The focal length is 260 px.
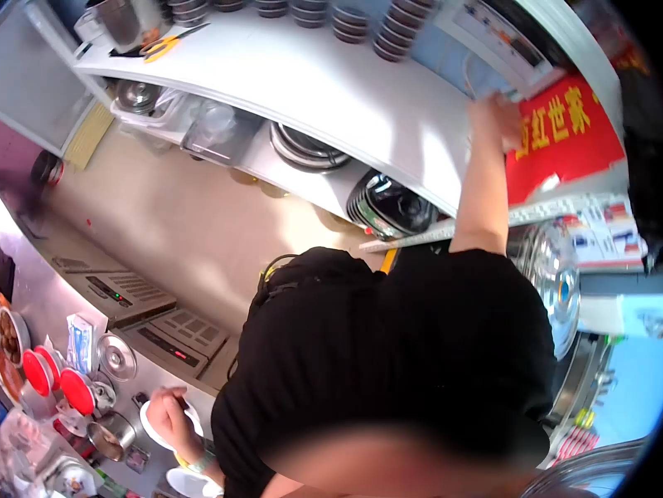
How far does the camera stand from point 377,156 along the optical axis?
0.519 m

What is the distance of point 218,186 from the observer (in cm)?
144.2

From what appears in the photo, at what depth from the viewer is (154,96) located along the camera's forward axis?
750 mm

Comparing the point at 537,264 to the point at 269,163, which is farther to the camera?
the point at 269,163

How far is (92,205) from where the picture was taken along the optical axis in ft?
3.652

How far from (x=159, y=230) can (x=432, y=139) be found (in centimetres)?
151.5

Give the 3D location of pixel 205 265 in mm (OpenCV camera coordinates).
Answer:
(-744, 100, 1375)

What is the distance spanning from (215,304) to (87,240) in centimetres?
101.8

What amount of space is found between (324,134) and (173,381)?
0.748 meters

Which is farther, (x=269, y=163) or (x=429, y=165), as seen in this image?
(x=269, y=163)

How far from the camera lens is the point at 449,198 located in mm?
547

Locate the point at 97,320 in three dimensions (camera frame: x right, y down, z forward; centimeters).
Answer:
(-67.4, 21.1, 48.4)

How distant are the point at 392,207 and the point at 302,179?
1.348ft

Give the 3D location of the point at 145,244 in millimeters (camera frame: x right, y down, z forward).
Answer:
(-1113, -30, 1240)

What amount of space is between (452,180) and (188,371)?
903 mm

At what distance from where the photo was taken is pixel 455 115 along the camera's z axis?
22.34 inches

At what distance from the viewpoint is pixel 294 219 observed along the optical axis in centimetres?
138.0

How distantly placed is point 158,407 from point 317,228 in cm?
122.0

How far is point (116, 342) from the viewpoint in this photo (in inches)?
19.89

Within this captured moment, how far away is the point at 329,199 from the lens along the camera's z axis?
39.82 inches
